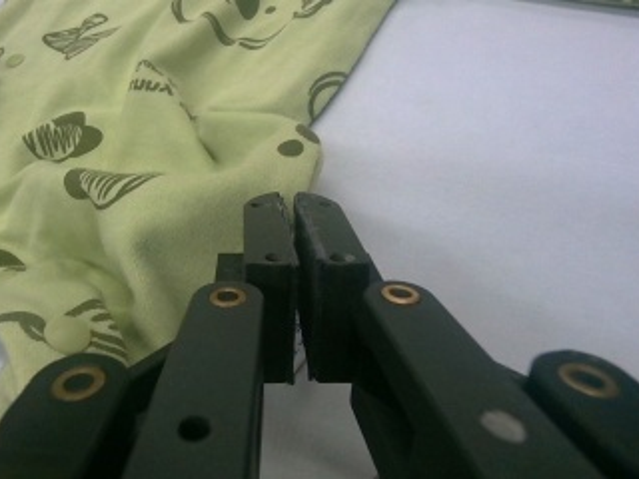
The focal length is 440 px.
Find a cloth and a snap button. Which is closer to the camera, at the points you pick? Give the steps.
Cloth: pixel (58, 148), depth ≈ 17.2 cm
Snap button: pixel (68, 334), depth ≈ 10.3 cm
Depths: 10.3 < 17.2
Answer: snap button
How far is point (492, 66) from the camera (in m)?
0.15
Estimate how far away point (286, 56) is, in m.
0.17
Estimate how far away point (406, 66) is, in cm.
16.2
